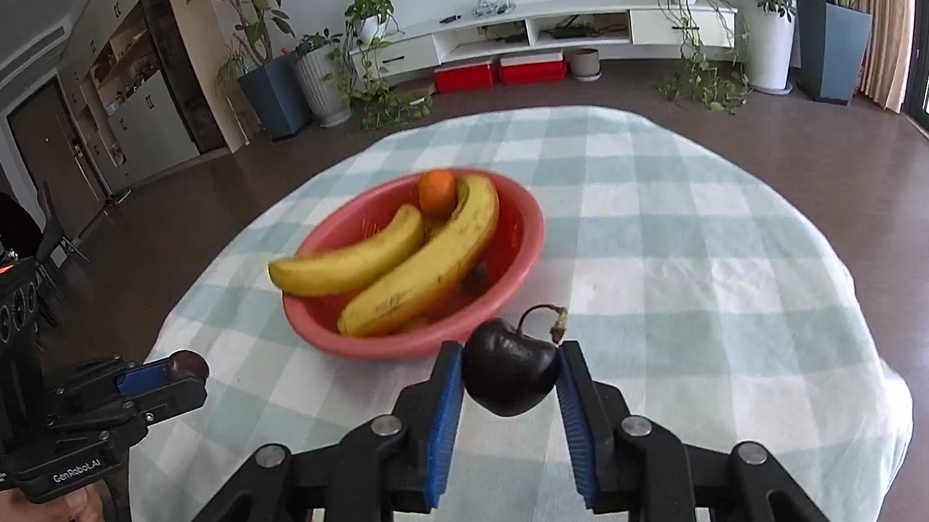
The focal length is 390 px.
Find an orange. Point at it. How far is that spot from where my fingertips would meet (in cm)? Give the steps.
Where the fingertips would meet: at (511, 361), depth ≈ 12.9 cm
Orange: at (437, 188), depth ≈ 30.2 cm
Ahead = object depth - fingertip depth = 30.2 - 12.9 = 17.3 cm
Right of the fingertips ≈ -5.7 cm
Down from the fingertips ≈ -8.7 cm
Straight-line distance = sqrt(ahead^2 + right^2 + down^2) = sqrt(17.3^2 + (-5.7)^2 + (-8.7)^2) = 20.2 cm
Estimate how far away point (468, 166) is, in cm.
45.2
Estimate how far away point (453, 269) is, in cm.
25.0
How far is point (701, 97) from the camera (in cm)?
155.0
